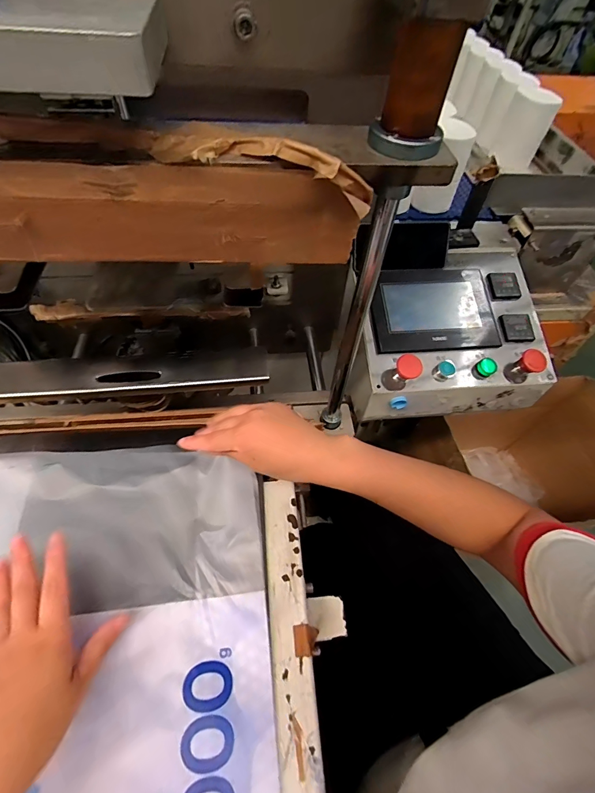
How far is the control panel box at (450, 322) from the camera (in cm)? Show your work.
Opposite edges: (348, 379), (556, 378)
Physical span ≈ 36.6 cm
Apparent span = √((556 - 348)² + (379 - 378)²) = 208 px
Focal length ≈ 380 px
Distance = focal length × physical span / apparent span = 380 × 36.6 / 208 = 66.9 cm
